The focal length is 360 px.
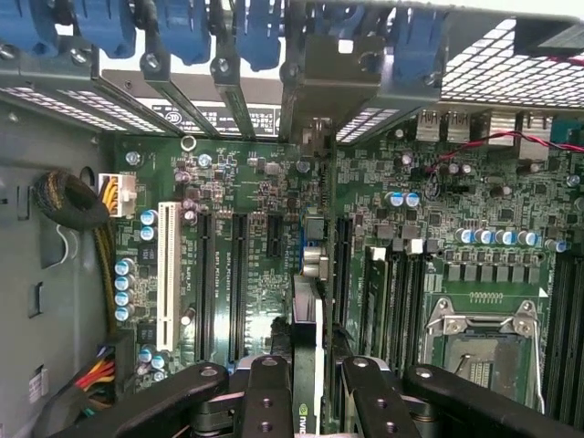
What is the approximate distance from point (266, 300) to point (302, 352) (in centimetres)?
9.5

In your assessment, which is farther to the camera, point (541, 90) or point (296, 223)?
point (296, 223)

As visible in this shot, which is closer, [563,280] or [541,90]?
[541,90]

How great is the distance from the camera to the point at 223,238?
0.710 feet

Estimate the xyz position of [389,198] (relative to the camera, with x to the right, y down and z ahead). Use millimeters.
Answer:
(58, -15, 214)

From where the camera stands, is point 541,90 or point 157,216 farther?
point 157,216

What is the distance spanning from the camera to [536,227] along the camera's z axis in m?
0.23

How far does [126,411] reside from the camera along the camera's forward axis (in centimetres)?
8.0

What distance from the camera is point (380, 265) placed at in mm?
200

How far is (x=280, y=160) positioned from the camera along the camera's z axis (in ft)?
0.70

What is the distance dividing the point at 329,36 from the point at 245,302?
0.16 meters

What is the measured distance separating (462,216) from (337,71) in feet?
0.51

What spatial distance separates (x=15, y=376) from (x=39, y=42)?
131 millimetres

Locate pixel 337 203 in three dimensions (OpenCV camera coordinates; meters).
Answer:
(0.028, -0.012, 0.219)

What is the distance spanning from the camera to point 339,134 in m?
0.18

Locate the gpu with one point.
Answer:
(305, 306)

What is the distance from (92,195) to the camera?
177mm

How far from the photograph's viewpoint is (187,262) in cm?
21.6
